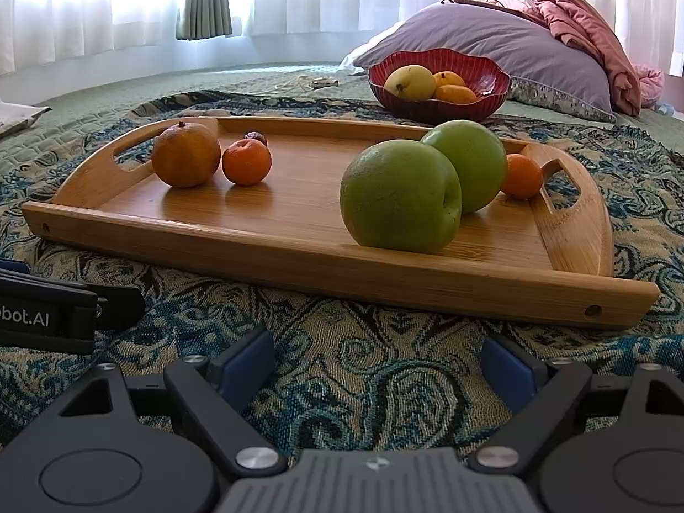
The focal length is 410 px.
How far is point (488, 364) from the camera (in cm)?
14.1
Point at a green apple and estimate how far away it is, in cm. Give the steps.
Position in the image: (401, 188)
Endpoints: (340, 187), (460, 201)
Apparent size = sqrt((460 - 340)^2 + (201 - 187)^2) = 121 px
Actual size ≈ 5.6 cm
Depth = focal length * actual size / apparent size = 410 * 5.6 / 121 = 19.0 cm
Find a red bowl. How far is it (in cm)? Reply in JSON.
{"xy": [481, 74], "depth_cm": 62.0}
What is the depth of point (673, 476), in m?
0.043
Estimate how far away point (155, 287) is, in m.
0.180
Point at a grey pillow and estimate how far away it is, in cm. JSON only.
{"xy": [554, 76], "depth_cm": 81.8}
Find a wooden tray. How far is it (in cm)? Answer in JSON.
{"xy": [508, 280], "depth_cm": 16.2}
